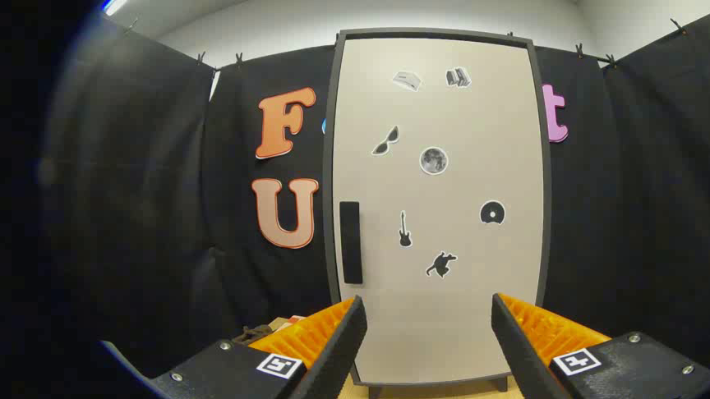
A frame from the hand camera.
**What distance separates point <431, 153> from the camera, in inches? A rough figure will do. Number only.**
15

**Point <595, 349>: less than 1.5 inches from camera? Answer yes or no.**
no

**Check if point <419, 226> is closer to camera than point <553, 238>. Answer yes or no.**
yes

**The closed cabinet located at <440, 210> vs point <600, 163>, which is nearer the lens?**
closed cabinet located at <440, 210>

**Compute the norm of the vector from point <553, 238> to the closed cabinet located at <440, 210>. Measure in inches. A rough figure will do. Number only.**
33

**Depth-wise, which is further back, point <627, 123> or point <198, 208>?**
point <198, 208>

